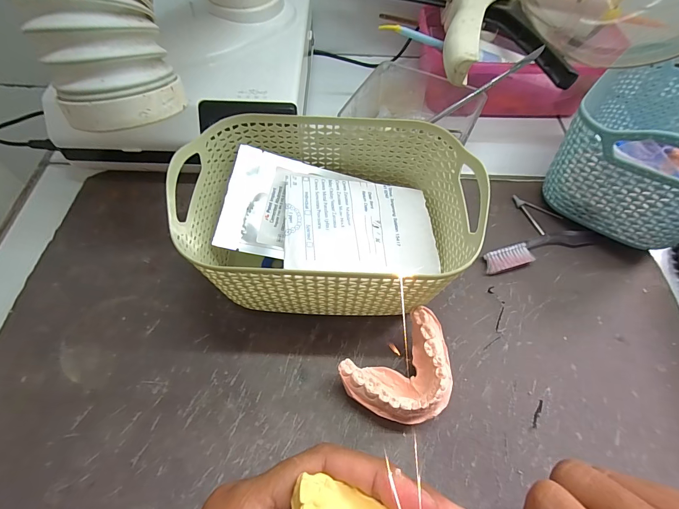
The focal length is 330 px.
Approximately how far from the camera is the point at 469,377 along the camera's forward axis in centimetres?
22.1

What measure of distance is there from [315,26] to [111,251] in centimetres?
31.3

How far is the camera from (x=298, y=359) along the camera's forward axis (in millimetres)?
224

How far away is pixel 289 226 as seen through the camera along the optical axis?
212 mm

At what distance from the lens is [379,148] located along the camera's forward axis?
238 millimetres

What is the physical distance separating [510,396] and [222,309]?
0.204m

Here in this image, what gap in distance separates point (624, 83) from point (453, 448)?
360mm

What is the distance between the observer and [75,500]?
0.184m

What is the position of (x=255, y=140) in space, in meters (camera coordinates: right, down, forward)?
(-0.059, -0.080, 0.233)

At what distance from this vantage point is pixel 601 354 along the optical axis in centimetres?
23.1

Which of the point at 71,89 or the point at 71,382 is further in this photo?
the point at 71,382

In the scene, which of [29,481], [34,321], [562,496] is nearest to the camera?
[562,496]

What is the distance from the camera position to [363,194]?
240 mm

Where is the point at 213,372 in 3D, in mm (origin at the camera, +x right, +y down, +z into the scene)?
(-83, 78, 218)

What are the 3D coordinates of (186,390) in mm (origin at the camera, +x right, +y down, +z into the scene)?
(-98, 87, 212)

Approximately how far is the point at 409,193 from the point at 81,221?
265 mm

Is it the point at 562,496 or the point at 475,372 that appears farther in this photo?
the point at 475,372

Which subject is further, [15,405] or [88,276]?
[88,276]

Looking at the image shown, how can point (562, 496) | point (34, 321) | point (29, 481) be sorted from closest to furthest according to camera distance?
1. point (562, 496)
2. point (29, 481)
3. point (34, 321)

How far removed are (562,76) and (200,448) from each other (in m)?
0.381

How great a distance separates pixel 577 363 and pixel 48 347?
0.357m

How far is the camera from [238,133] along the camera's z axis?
226mm

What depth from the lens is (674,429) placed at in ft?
0.687
